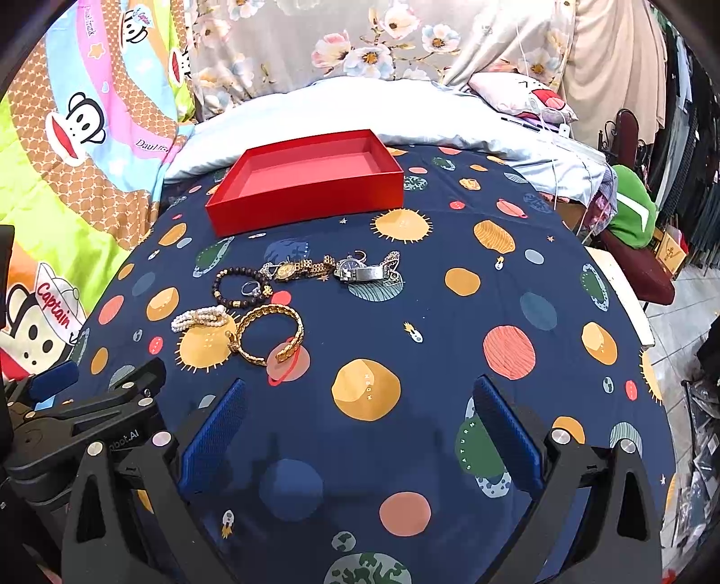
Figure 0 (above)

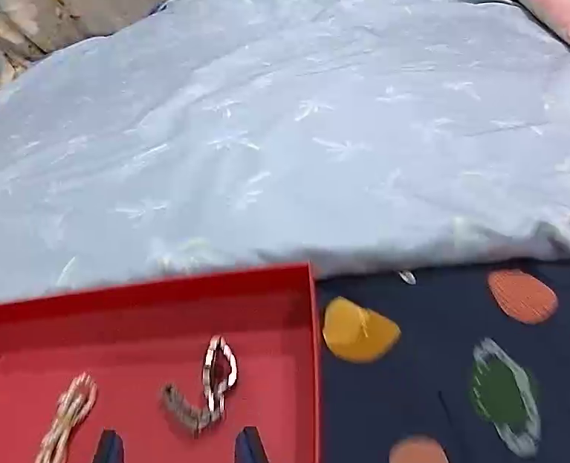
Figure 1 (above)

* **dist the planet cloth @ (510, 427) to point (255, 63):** 53.9 centimetres
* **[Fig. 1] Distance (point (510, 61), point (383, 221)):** 42.7 centimetres
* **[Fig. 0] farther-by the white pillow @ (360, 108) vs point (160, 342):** 45.9 centimetres
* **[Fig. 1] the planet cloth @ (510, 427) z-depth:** 20.1 centimetres
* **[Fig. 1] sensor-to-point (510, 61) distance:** 54.8 centimetres
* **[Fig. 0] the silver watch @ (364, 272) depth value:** 24.6 centimetres
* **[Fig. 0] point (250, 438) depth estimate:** 16.5 centimetres
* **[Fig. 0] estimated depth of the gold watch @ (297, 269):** 26.1 centimetres
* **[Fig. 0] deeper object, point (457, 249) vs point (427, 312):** point (457, 249)
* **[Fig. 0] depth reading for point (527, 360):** 18.8 centimetres
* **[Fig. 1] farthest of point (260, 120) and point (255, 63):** point (255, 63)
